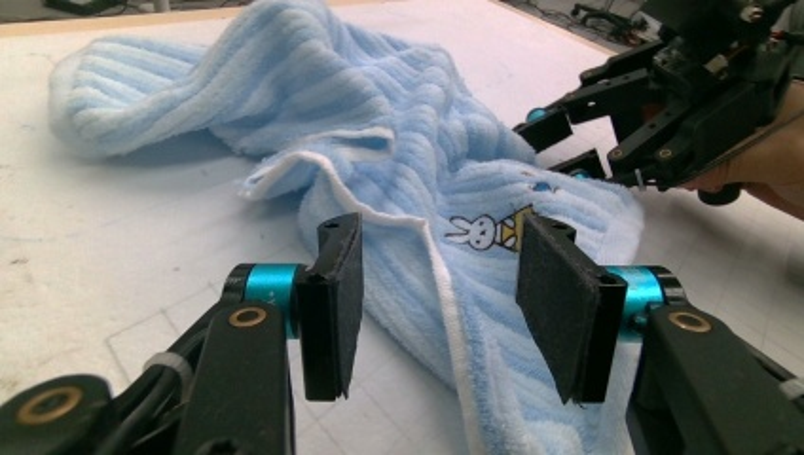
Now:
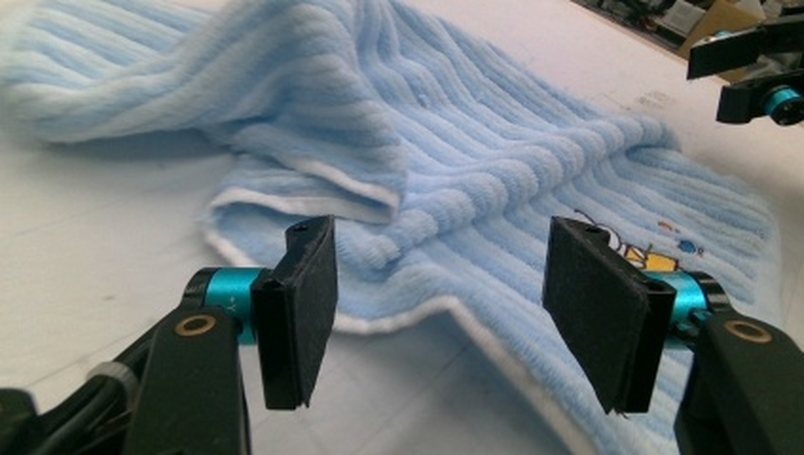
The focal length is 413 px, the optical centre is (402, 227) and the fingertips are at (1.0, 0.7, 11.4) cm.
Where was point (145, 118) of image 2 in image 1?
[179, 118]
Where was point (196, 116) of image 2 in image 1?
[218, 112]
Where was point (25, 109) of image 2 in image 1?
[89, 129]
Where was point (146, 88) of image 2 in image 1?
[177, 95]
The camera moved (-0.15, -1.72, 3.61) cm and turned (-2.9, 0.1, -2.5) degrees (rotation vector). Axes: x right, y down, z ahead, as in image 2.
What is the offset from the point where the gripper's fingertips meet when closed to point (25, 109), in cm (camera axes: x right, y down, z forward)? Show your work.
Match in image 1: (89, 129)
Lens distortion: small
Corrected for the turn = (89, 129) rotated by (2.9, -0.1, 2.5) degrees = (88, 93)
Disparity in x = 88 - 25 = 63 px
Pixels from centre = 88 - 402 = -314 px
Depth = (focal length · move right - pixels from centre · move ahead) / disparity = (413 · (-0.15) - (-314) · 3.61) / 63 = (-61.95 - (-1133.54)) / 63 = 1071.59 / 63 = 17.0 cm
Right of the camera ≈ -15.7 cm
Down from the camera ≈ -4.9 cm
From the fingertips = (right, down, depth) - fingertips = (-15.7, -4.9, 17.0) - (1.0, 0.7, 11.4) = (-16.7, -5.6, 5.6) cm
Between the fingers? no
